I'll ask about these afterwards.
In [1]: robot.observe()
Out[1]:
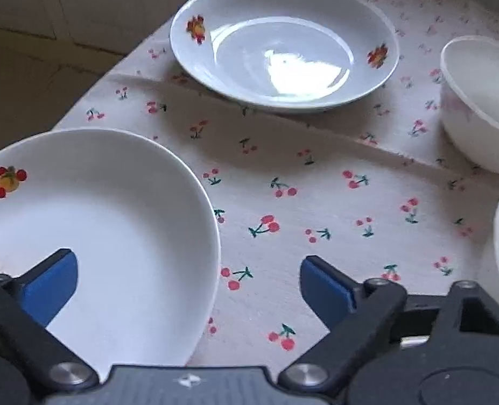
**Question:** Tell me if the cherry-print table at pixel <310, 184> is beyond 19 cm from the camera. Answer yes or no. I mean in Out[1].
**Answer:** Yes

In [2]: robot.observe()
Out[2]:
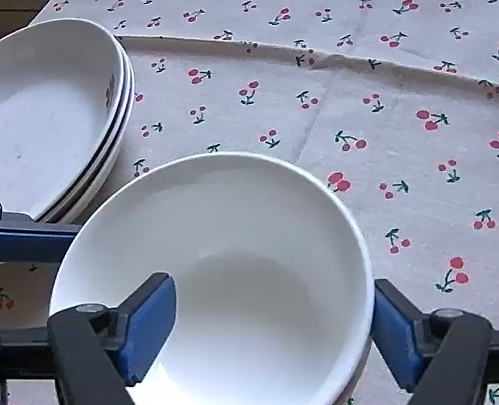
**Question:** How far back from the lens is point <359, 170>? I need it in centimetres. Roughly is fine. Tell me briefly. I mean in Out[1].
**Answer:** 25 cm or so.

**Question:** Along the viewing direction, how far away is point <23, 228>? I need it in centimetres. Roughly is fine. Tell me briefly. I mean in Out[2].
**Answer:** Looks like 18 cm.

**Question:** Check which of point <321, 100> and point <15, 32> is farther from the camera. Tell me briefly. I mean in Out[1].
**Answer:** Point <15, 32> lies farther out.

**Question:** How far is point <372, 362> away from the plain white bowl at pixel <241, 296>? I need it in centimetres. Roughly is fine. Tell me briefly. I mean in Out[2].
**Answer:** That's roughly 7 cm.

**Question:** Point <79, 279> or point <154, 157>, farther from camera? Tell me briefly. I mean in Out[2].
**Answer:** Farther: point <154, 157>

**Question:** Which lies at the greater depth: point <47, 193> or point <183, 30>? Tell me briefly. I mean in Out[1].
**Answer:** Point <183, 30>, I'd say.

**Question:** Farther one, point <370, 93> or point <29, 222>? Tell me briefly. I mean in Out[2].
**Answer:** Point <370, 93> is further.

